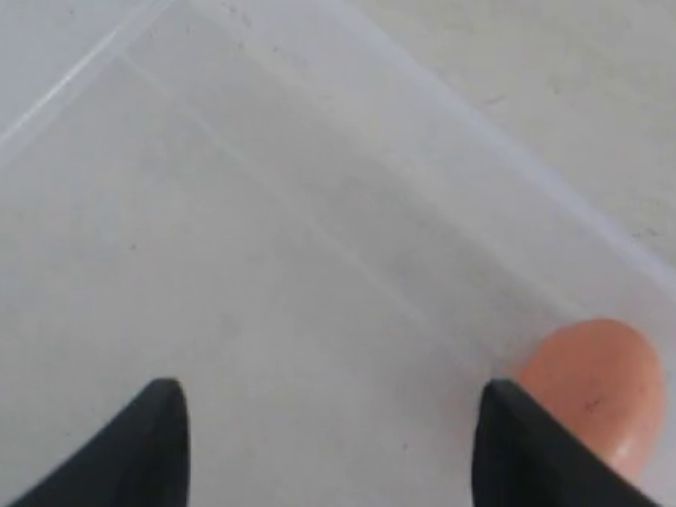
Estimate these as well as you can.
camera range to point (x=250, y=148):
27.3 centimetres.
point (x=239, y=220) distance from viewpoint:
26.6 centimetres.
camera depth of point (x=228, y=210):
26.7 centimetres.
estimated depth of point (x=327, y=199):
26.8 centimetres.
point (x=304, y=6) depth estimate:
28.6 centimetres.
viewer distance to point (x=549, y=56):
28.1 centimetres.
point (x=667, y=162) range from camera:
27.1 centimetres.
